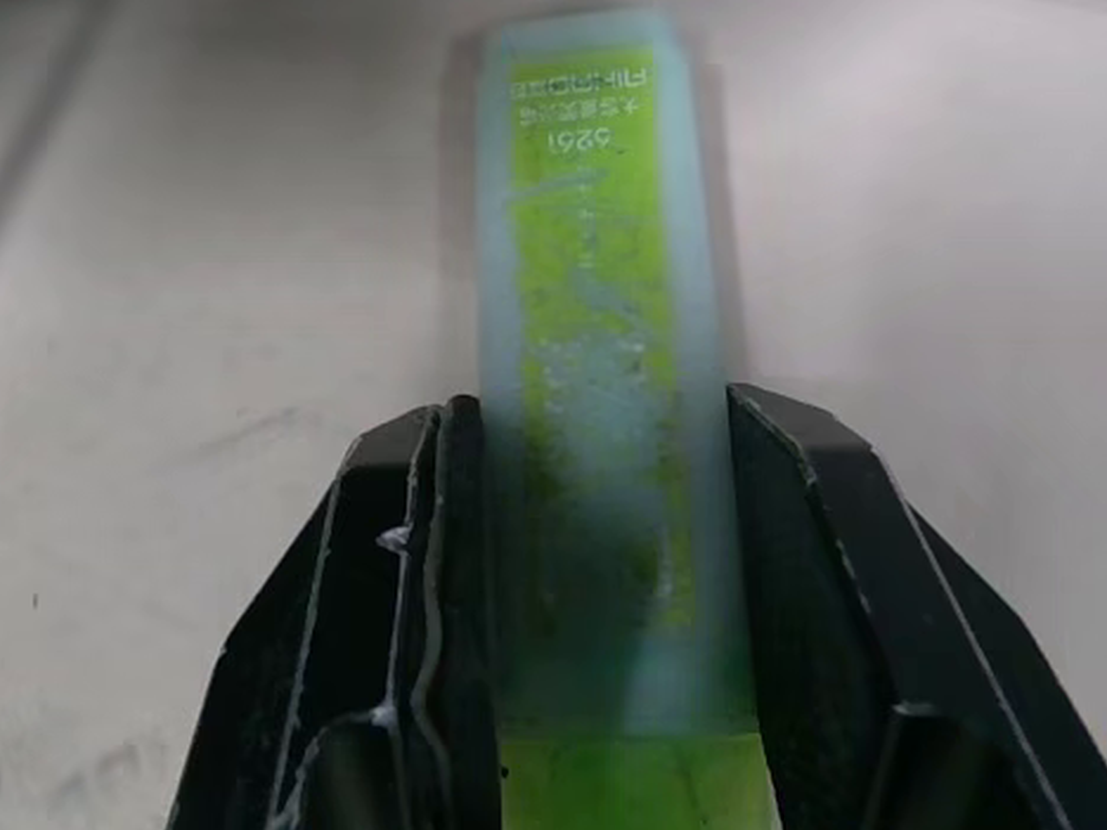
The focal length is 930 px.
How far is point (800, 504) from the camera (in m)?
0.072
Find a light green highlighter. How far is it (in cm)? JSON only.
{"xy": [635, 788], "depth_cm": 8.1}
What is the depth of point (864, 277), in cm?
10.9
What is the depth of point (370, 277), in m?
0.118
